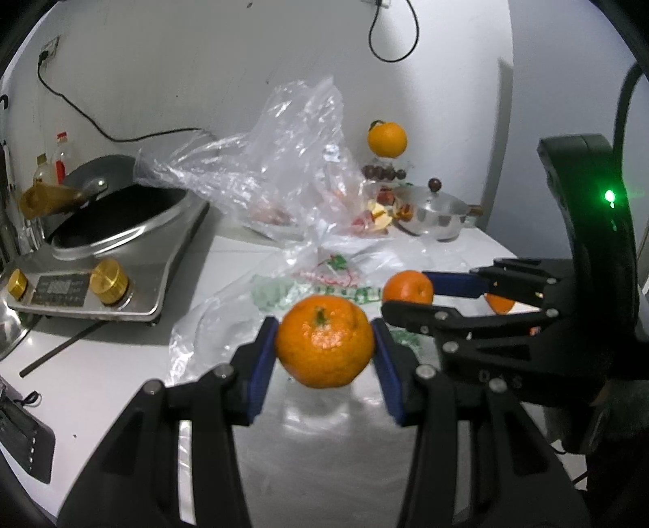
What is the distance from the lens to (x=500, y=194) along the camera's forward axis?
22.56 inches

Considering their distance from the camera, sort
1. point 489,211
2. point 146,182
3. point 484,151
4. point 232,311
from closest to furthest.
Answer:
point 232,311
point 146,182
point 484,151
point 489,211

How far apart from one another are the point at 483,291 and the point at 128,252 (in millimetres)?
337

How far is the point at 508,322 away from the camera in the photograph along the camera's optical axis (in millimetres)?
91

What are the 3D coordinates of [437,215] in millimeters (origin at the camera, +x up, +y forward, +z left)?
(87, 410, -204)

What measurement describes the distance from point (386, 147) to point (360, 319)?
523 mm

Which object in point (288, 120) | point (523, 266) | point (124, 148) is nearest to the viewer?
point (523, 266)

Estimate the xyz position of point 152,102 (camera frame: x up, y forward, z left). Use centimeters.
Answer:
(39.0, 39.7, 41.7)

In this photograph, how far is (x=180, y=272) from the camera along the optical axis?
31.6 cm

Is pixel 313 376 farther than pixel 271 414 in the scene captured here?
No

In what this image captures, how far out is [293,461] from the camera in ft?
0.447

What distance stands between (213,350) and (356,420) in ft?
0.409

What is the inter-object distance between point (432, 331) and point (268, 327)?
0.265 feet

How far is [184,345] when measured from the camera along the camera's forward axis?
0.565 ft

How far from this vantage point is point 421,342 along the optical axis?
24.1 centimetres

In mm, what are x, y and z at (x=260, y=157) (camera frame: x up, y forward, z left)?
(136, 289, 81)

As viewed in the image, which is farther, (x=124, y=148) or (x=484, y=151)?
(x=484, y=151)

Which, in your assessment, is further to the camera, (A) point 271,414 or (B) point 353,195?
(B) point 353,195

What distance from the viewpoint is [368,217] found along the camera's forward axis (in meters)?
0.419

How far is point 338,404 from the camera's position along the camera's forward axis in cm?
18.3

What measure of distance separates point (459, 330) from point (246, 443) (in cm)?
16.5

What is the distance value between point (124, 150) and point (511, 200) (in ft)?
3.421

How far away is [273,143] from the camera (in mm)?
287
